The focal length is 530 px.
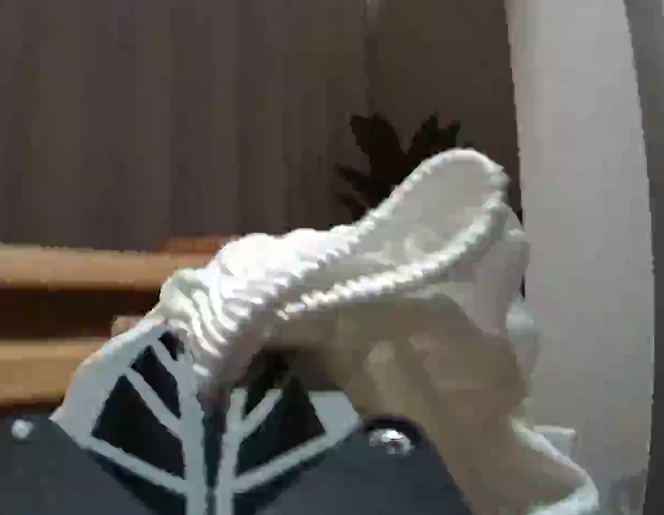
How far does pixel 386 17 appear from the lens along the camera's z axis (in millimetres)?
1859

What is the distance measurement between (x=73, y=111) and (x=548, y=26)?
961 mm

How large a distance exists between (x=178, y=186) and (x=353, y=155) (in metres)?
0.715

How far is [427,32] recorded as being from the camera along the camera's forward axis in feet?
5.763

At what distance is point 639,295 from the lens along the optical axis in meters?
0.901

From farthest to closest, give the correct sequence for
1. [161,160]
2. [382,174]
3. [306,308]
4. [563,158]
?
[382,174], [161,160], [563,158], [306,308]

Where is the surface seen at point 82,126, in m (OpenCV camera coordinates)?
(-0.522, -0.270, 1.026)

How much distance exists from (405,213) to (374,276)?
0.016 metres

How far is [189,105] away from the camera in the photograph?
1.254 metres

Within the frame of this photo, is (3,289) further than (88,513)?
Yes

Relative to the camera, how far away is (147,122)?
1.143 meters

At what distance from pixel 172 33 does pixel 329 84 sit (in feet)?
1.992

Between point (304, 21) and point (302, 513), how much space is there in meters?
1.726

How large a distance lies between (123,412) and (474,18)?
5.974ft

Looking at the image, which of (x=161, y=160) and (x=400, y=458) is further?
(x=161, y=160)

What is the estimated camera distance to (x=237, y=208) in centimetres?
134.1

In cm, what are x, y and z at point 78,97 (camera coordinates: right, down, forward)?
(-53.3, -33.4, 102.4)

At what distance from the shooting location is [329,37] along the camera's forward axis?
1710 millimetres

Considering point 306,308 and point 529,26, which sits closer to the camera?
point 306,308

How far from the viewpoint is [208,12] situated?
1.330 m

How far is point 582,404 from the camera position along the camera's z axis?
3.076 ft

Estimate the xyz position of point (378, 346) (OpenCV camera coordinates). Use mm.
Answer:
(10, 18, 111)

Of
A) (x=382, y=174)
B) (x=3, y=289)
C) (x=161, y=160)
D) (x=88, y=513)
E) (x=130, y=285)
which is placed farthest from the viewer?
(x=382, y=174)
